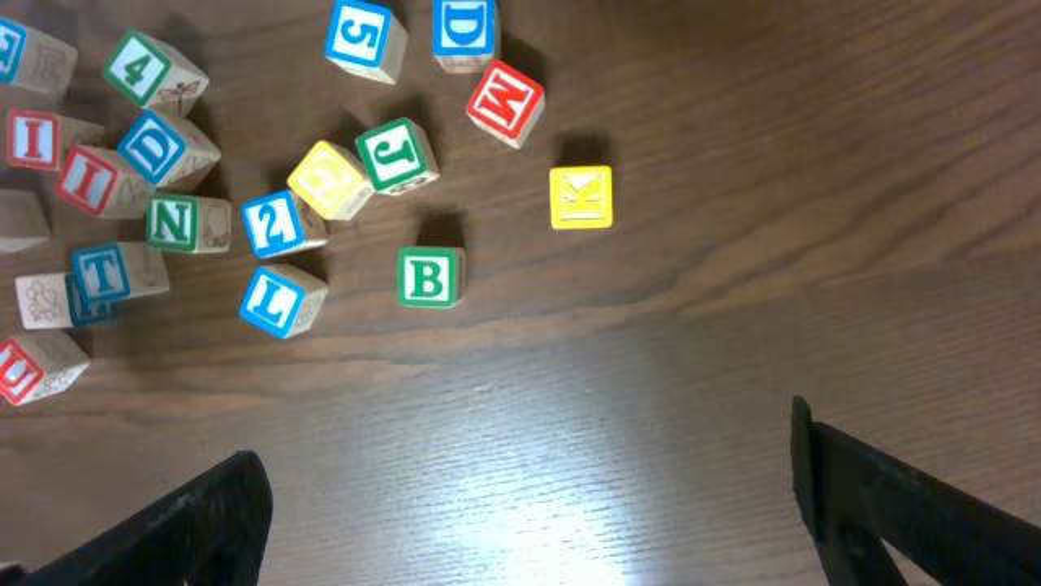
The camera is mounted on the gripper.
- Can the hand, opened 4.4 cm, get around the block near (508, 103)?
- yes
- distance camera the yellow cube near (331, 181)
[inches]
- Its depth is about 10.8 in.
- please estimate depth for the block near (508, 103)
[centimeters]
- That's 26.2 cm.
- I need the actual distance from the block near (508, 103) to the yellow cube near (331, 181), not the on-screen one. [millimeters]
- That's roughly 100 mm.
